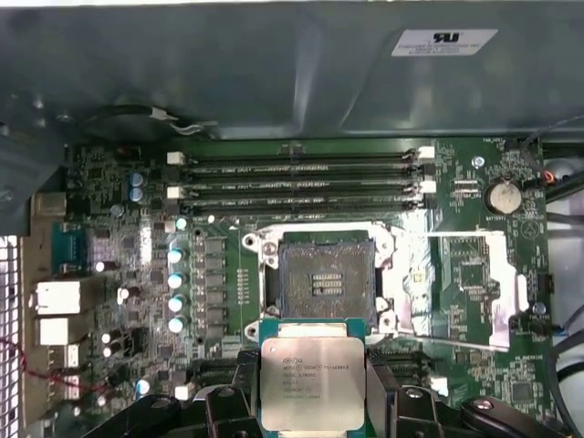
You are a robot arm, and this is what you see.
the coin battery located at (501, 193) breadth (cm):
2
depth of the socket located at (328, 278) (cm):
22
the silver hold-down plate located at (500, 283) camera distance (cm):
18
